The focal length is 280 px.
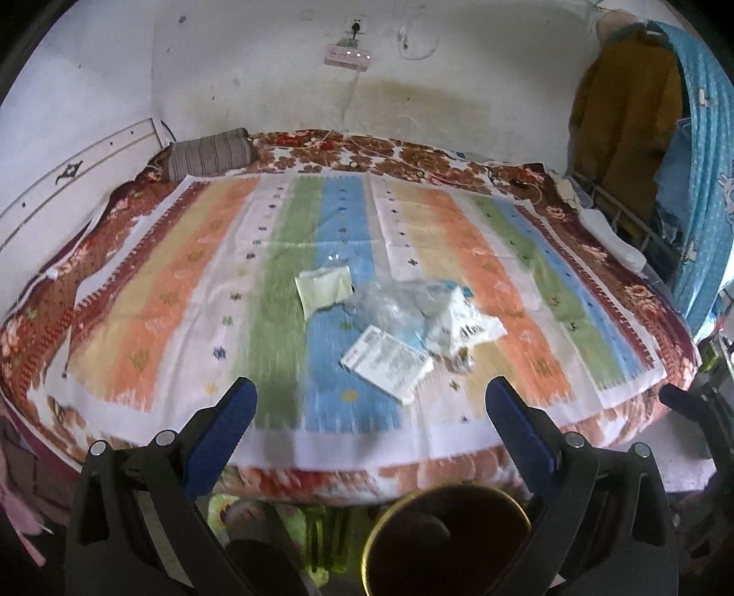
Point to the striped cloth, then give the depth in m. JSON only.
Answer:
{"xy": [275, 294], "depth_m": 0.462}

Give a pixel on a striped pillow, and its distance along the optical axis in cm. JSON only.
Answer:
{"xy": [209, 154], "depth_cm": 85.2}

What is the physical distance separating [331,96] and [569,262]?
3.652 feet

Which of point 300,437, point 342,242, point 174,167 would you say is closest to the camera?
point 300,437

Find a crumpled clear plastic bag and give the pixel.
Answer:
[390,303]

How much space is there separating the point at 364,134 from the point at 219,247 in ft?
2.91

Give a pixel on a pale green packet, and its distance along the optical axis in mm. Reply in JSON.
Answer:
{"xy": [324, 287], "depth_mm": 416}

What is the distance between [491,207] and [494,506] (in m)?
0.91

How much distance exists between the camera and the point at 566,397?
1.227 ft

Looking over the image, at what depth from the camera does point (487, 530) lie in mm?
335

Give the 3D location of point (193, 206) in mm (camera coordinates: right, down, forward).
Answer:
(-519, -281, 667)

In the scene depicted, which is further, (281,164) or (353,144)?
(353,144)

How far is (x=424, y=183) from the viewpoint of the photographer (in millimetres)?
950

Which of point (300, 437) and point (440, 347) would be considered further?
point (440, 347)

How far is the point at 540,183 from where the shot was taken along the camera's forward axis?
1063 millimetres

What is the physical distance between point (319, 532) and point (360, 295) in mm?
561

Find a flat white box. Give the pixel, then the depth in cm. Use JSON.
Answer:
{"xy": [388, 362], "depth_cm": 35.4}

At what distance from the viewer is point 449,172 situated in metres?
1.03

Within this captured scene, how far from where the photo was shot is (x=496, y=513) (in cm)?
31.8

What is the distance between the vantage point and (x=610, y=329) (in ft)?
1.65

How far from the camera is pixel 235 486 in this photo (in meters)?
0.27

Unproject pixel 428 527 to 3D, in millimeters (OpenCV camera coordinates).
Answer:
(107, 423, 398)
